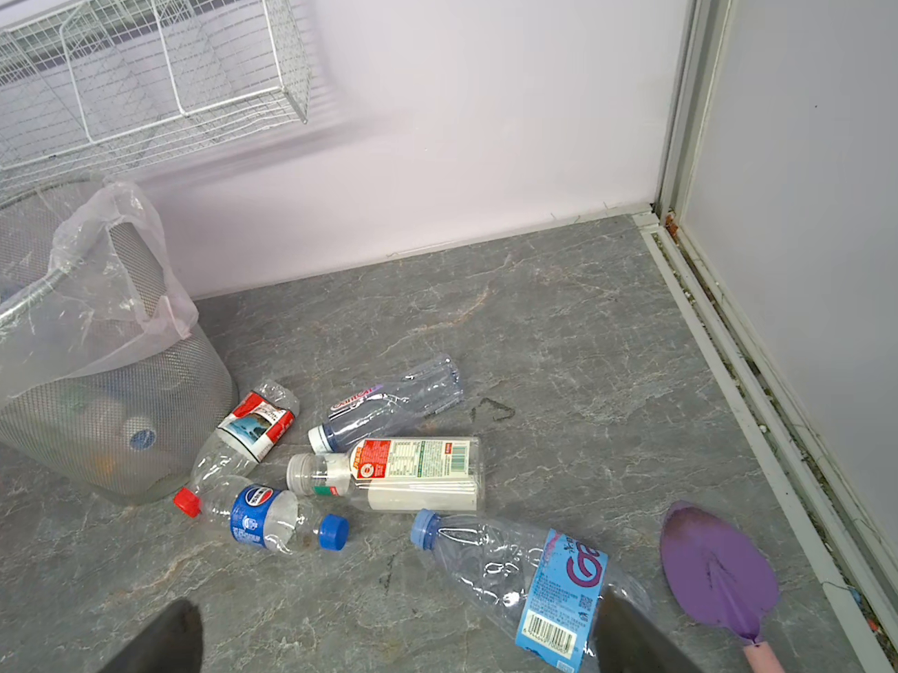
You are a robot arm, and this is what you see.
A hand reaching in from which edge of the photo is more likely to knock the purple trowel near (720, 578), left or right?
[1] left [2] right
[2] right
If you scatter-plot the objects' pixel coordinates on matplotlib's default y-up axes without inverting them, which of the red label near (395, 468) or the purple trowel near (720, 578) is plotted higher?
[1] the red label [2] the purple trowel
[2] the purple trowel
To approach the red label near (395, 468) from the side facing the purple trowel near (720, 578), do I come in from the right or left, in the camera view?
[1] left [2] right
[2] right
